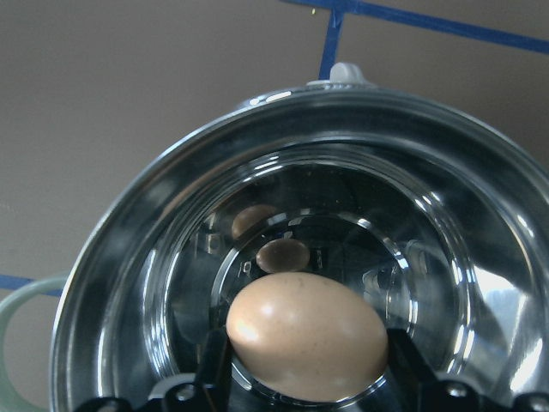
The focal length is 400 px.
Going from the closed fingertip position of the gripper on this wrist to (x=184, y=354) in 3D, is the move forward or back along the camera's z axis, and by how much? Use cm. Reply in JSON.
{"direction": "forward", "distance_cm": 6.5}

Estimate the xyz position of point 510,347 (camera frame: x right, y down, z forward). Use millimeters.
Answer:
(124, 75, 210)

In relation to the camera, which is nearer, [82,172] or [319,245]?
[319,245]

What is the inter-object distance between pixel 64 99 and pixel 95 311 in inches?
7.33

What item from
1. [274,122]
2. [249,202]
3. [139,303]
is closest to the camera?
[274,122]

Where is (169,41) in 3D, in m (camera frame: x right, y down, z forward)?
(-0.079, -0.119, 0.287)

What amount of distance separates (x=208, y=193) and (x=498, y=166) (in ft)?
0.44

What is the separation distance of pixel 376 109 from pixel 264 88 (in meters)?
0.14

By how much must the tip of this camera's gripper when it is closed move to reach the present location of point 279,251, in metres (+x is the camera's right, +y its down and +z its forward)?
(-0.011, -0.029, 0.095)

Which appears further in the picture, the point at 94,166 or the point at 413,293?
the point at 94,166

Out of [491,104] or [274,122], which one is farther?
[491,104]

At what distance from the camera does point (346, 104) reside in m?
0.16

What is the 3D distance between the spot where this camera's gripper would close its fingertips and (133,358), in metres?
0.09

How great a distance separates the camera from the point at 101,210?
29.0cm

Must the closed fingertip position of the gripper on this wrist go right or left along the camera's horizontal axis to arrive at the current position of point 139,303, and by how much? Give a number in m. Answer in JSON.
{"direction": "left", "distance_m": 0.079}

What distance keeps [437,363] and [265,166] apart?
16.5cm

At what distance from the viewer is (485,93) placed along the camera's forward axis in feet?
0.99

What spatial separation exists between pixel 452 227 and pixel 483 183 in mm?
49

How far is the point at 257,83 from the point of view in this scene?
292mm

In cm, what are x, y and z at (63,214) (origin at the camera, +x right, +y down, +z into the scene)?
(-15.7, 0.6, 28.9)

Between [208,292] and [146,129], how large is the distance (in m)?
0.13

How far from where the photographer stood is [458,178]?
0.19 m

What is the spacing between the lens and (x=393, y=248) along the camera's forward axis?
0.26m

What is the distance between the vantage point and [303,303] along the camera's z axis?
0.485 ft

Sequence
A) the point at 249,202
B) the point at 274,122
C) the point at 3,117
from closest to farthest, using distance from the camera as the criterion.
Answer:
1. the point at 274,122
2. the point at 249,202
3. the point at 3,117

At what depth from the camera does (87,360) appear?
0.17m

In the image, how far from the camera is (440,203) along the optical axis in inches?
8.56
